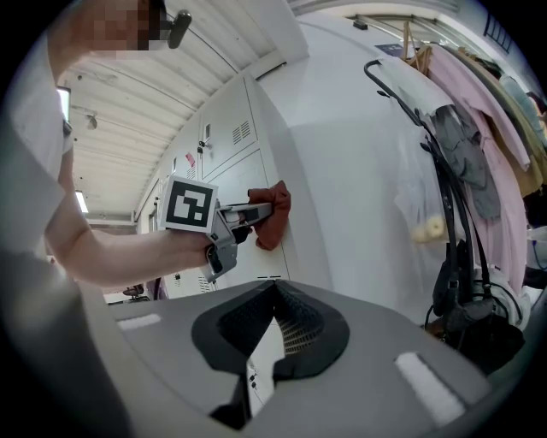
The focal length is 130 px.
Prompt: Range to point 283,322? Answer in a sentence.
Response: I'd say 8.8 centimetres.

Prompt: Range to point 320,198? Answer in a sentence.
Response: I'd say 64.8 centimetres.

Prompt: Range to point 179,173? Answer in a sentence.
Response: I'd say 54.3 centimetres.

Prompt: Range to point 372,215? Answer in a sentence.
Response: I'd say 53.0 centimetres.

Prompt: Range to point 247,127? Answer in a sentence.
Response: I'd say 34.4 centimetres.

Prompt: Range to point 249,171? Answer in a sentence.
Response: I'd say 32.6 centimetres.

